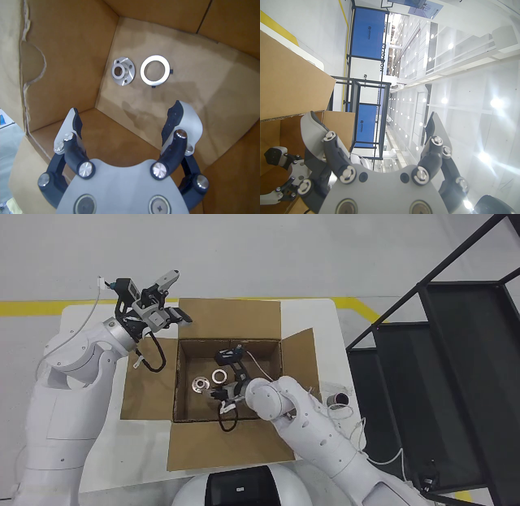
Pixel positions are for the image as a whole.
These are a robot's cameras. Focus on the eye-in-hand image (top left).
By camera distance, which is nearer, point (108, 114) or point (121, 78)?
point (121, 78)

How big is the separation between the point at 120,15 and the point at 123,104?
0.177 metres

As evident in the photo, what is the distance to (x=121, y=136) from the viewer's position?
0.702ft

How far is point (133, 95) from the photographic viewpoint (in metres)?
0.210

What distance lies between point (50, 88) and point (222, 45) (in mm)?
263

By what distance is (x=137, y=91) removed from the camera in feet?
0.667

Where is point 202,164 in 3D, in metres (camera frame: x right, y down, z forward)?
(0.149, 0.120, 0.179)

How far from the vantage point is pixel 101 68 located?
220 millimetres

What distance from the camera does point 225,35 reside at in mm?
105

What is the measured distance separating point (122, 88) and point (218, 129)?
0.193 meters

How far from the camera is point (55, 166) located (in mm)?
72

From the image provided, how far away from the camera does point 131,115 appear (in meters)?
0.223

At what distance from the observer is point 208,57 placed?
0.137 meters

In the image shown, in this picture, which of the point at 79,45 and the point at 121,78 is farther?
the point at 121,78

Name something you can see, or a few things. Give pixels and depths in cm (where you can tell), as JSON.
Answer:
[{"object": "flat ring", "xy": [154, 70]}, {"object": "flanged hub", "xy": [122, 70], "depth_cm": 18.3}]

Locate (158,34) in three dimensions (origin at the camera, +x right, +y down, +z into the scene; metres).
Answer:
(0.055, -0.119, 0.159)

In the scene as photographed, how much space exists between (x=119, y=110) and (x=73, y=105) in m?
0.101

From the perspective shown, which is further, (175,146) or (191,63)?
(191,63)
